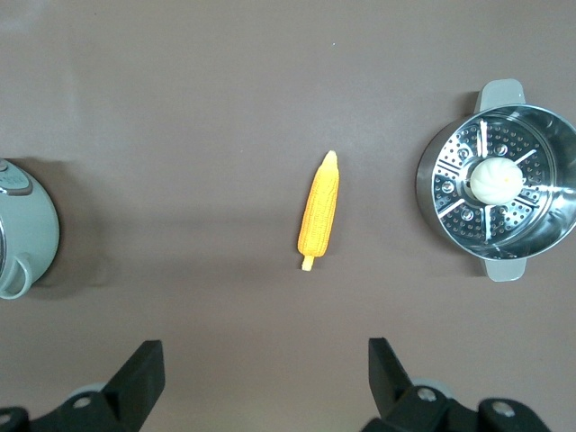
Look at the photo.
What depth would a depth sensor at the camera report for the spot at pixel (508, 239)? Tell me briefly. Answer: 60.0 cm.
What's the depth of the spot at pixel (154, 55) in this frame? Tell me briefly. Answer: Somewhere near 59.1 cm.
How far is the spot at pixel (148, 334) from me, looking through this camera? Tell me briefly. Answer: 66.6 cm.
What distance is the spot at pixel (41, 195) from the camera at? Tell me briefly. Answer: Somewhere near 60.5 cm.
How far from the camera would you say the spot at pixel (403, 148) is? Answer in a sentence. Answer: The depth is 59.4 cm.
